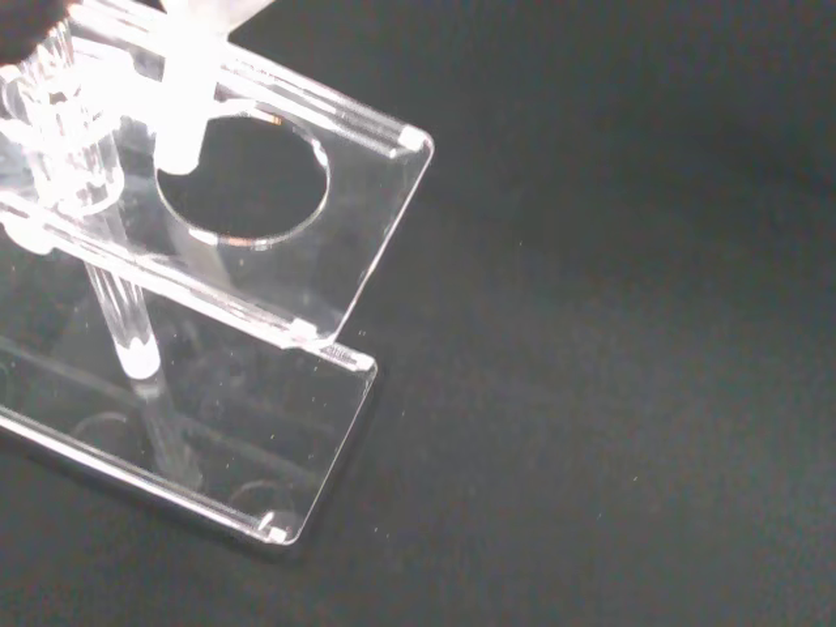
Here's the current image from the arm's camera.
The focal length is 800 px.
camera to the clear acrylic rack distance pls approx. 0.211 m
